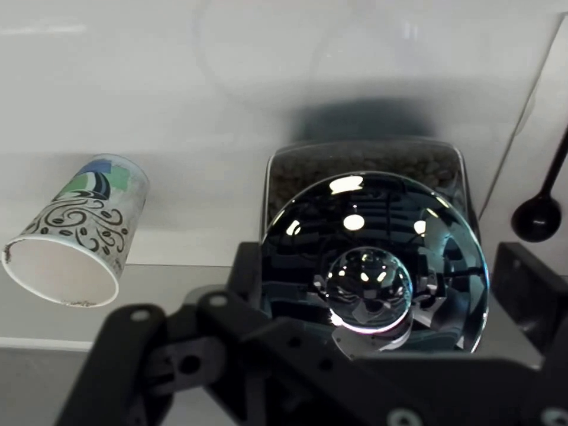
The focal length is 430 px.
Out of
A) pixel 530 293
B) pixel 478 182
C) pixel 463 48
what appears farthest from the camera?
pixel 478 182

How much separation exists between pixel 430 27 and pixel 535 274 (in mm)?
209

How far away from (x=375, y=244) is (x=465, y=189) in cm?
7.5

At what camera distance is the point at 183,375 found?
0.377 feet

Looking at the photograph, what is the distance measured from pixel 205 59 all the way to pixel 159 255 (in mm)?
252

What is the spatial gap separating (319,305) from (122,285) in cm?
32.9

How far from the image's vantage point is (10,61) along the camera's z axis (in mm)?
340

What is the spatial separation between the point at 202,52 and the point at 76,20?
0.293 feet

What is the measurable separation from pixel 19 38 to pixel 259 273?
300mm

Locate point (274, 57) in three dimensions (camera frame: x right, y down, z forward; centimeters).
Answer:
(-0.7, -11.1, 31.1)

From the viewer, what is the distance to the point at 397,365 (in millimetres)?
93

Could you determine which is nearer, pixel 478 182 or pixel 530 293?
pixel 530 293

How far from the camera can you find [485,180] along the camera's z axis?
1.204 feet

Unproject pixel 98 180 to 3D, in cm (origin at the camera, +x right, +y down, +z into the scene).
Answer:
(-15.4, -2.7, 36.5)

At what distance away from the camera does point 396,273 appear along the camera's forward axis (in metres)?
0.227

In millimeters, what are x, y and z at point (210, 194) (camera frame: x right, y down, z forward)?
(-70, -17, 415)

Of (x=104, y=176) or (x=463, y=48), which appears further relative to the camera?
(x=104, y=176)

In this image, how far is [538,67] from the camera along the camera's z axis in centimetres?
29.4

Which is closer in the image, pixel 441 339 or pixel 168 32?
pixel 441 339

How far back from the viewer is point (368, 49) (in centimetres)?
29.9

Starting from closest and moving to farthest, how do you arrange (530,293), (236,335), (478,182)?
(236,335), (530,293), (478,182)

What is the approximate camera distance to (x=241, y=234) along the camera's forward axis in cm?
45.1

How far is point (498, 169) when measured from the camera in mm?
356
